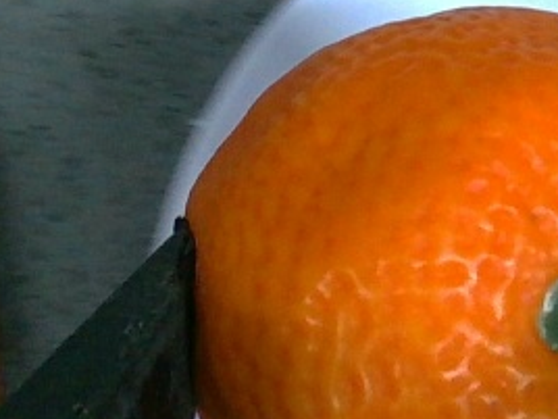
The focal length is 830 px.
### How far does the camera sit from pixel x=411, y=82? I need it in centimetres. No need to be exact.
approx. 8 cm

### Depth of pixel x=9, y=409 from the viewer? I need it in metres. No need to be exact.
approx. 0.08 m

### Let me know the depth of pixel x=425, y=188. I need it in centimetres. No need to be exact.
approx. 8 cm

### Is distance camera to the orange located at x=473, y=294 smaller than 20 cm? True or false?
true

